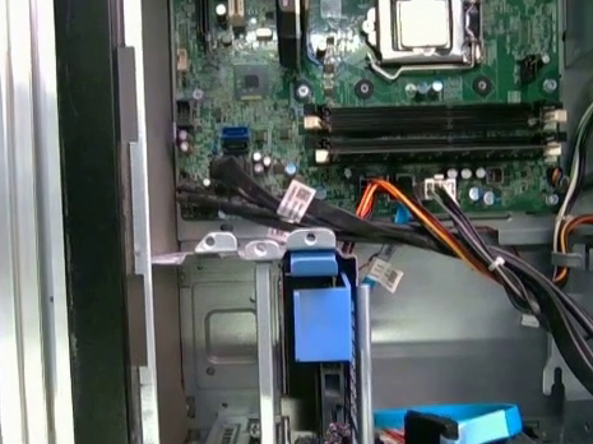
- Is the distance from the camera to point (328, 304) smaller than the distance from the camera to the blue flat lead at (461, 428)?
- No.
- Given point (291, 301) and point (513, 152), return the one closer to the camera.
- Point (291, 301).
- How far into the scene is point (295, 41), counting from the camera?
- Approximately 264 mm.
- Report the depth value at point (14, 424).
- Approximately 332 mm.
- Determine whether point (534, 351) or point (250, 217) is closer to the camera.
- Point (250, 217).
